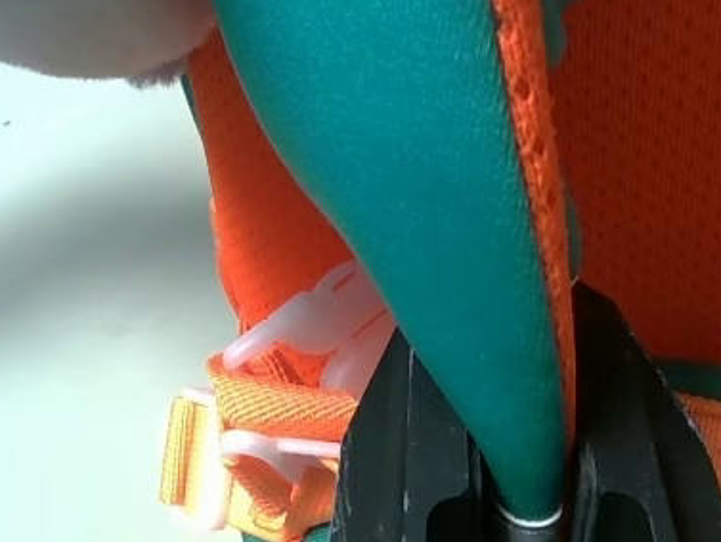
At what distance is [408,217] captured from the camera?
7.0cm

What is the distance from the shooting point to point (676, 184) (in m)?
0.13

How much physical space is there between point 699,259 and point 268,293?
85 millimetres

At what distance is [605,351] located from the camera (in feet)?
0.31

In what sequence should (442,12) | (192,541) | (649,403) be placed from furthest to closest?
(192,541), (649,403), (442,12)

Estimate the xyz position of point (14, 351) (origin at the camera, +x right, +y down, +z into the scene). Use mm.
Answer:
(-150, 35, 346)

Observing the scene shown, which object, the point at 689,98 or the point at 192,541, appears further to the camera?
the point at 192,541

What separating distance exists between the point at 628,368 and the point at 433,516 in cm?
3.2

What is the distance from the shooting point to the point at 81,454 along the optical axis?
0.29 metres

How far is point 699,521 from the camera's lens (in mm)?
72

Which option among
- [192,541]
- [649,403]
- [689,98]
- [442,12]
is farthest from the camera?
[192,541]

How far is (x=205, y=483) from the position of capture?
15.7 centimetres

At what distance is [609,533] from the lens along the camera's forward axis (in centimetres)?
7.9

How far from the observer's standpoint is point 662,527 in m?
0.07

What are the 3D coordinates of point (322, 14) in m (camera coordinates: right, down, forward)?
(-0.003, -0.021, 0.062)

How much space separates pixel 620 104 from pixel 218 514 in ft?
0.36

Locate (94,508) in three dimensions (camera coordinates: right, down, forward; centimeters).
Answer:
(-8.9, 8.0, 26.7)

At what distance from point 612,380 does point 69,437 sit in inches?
9.99

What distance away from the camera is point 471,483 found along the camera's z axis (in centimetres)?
7.9

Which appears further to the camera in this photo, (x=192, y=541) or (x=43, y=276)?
(x=43, y=276)

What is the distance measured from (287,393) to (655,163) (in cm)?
7.8

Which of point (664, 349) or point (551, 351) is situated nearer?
point (551, 351)
